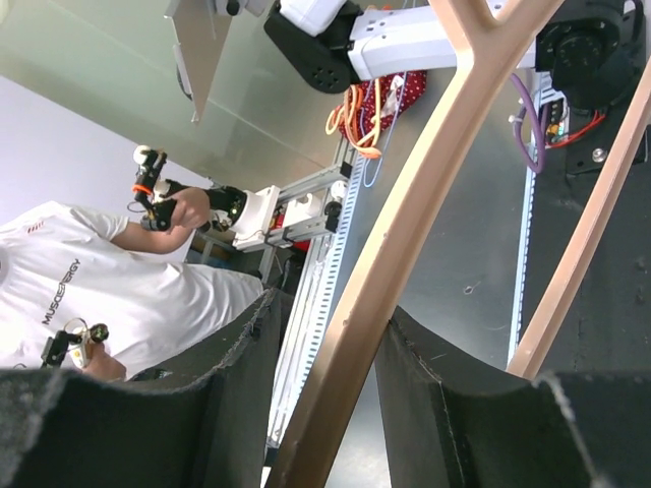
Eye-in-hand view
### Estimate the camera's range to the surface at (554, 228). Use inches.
It's roughly 17.0in from the lens.

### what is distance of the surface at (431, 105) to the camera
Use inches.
That's 27.6in.

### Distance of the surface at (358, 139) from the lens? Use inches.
About 32.4in.

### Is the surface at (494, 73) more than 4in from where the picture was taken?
yep

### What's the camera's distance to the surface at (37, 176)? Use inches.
Roughly 66.5in.

